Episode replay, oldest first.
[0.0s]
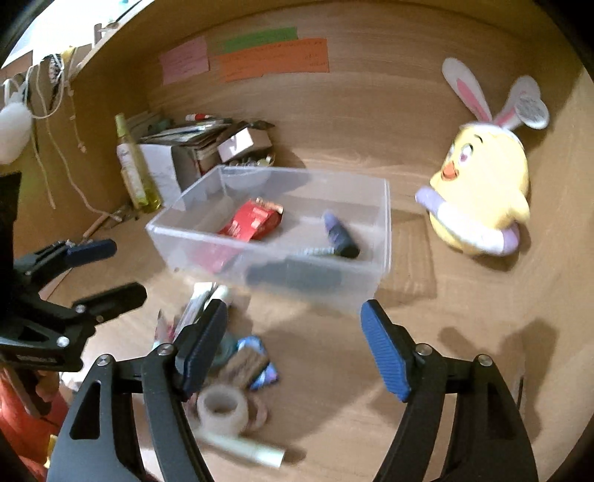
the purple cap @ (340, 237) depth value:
265 mm
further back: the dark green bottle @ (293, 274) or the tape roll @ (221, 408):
The dark green bottle
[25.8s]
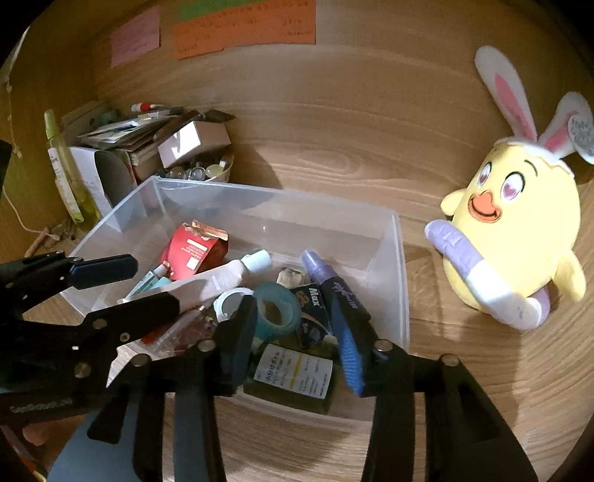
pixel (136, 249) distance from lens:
206 mm
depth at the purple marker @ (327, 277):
187 mm
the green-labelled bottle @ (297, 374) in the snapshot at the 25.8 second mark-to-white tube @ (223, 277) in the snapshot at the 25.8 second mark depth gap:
66 mm
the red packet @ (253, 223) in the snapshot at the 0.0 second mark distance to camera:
304 mm
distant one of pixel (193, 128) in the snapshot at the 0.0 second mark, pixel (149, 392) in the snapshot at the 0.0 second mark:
Pixel (193, 128) in the snapshot at the 0.0 second mark
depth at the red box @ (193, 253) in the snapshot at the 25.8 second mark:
202 mm
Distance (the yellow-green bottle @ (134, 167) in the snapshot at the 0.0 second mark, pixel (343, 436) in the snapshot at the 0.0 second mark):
499 mm
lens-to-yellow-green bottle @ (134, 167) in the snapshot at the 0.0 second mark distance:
340 mm
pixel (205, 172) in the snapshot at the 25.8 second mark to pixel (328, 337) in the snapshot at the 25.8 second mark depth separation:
101 mm
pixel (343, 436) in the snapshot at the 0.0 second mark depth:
130 mm
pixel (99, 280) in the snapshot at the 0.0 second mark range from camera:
274 mm
